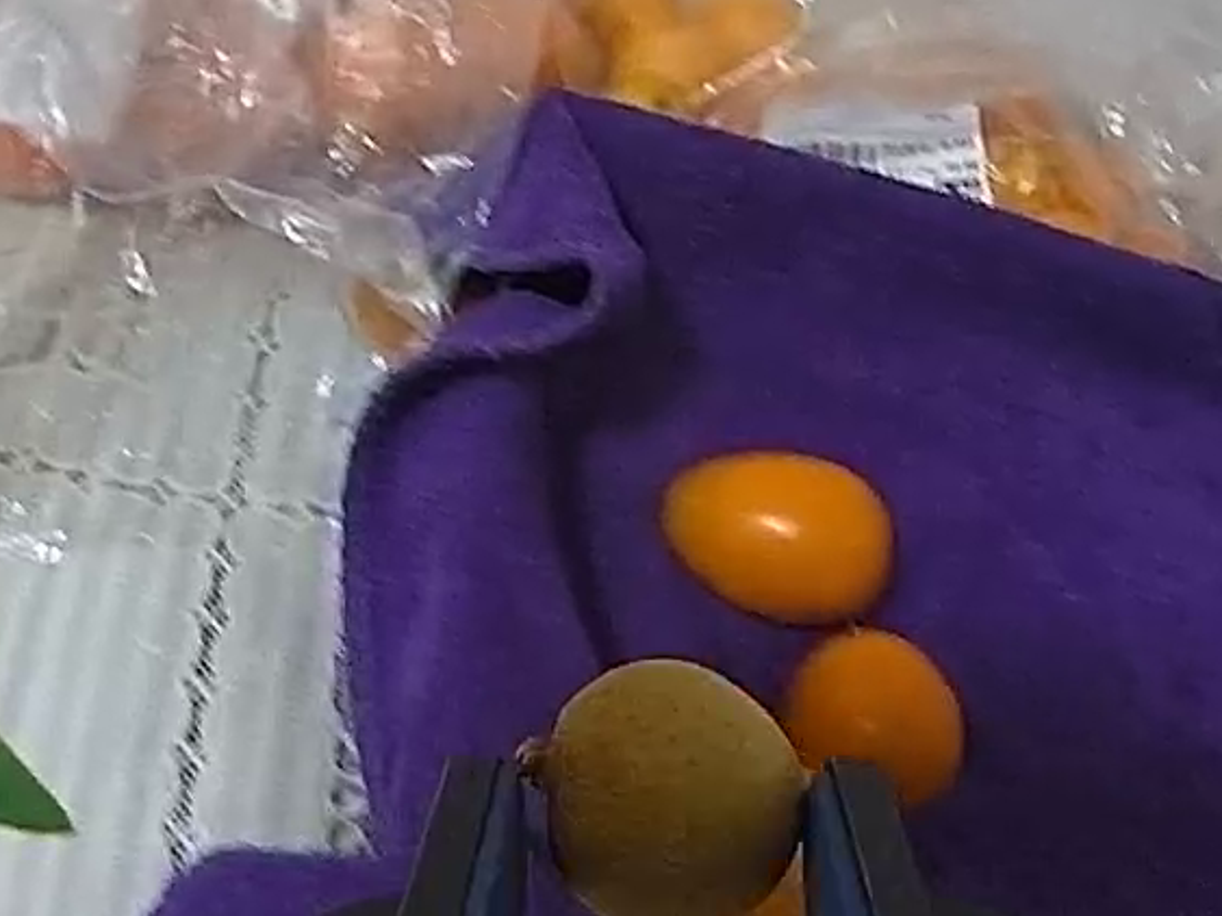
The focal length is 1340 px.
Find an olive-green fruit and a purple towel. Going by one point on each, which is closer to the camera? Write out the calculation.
Olive-green fruit: pixel (663, 767), depth ≈ 11.6 cm
Purple towel: pixel (1205, 541), depth ≈ 30.6 cm
Depths: 11.6 < 30.6
Answer: olive-green fruit
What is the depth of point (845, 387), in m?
0.30
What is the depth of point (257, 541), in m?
0.24
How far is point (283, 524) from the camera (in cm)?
24.0
